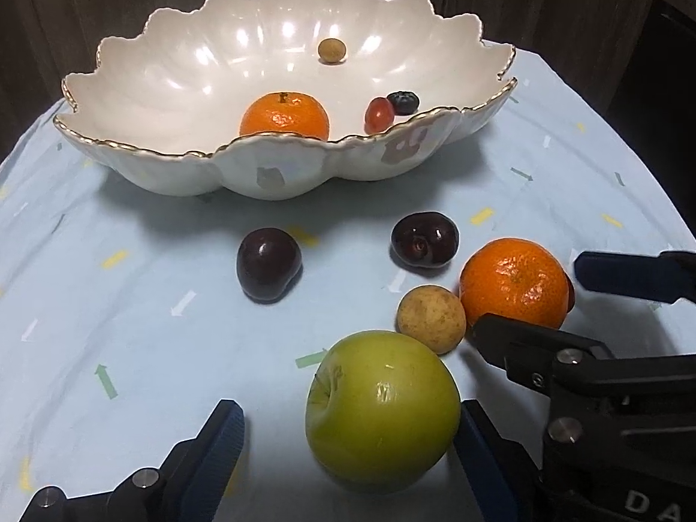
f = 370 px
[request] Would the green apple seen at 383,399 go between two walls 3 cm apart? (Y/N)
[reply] N
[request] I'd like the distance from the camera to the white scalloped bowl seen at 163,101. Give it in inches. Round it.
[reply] around 9 in
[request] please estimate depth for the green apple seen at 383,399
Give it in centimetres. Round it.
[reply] around 9 cm
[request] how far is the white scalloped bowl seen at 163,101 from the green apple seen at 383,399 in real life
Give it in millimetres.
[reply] around 264 mm
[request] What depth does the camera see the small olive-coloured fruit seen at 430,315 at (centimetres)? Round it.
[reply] around 13 cm
